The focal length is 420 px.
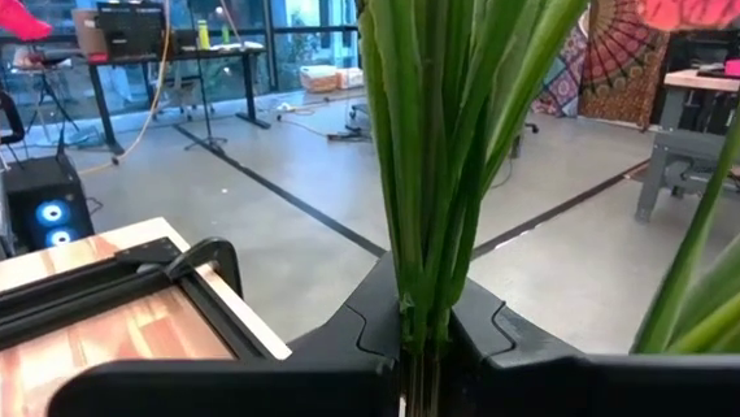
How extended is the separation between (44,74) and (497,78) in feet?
14.364

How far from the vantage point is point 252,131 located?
13.493 ft

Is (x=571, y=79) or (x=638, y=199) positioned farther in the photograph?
(x=571, y=79)

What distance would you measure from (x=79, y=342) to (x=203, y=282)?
0.116 m

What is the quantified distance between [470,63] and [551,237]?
2443 mm

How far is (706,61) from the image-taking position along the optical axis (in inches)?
90.16

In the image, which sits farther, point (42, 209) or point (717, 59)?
point (717, 59)

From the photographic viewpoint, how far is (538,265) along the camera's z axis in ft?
6.686

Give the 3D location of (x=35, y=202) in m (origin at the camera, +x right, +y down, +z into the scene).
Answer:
(-1.251, -0.024, 1.580)

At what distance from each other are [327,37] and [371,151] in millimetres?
2082

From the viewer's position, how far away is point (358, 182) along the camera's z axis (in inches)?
115.98

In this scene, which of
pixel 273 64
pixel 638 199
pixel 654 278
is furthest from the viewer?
pixel 273 64

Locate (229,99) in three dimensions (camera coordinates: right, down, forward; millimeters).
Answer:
(-1430, -1109, 4276)

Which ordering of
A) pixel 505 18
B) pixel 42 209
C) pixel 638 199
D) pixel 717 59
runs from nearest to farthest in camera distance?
pixel 505 18 < pixel 42 209 < pixel 717 59 < pixel 638 199

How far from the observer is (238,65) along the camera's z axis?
4.227 meters

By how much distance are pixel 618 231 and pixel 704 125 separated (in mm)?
712

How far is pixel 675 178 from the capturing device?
7.948 feet

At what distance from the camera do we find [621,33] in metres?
3.871

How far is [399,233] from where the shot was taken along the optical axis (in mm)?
73

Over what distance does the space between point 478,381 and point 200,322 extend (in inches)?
15.82

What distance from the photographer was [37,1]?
133.26 inches

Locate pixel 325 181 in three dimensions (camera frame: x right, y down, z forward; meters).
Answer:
(-0.314, -0.193, 2.970)

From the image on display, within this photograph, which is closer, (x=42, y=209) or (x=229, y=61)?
(x=42, y=209)
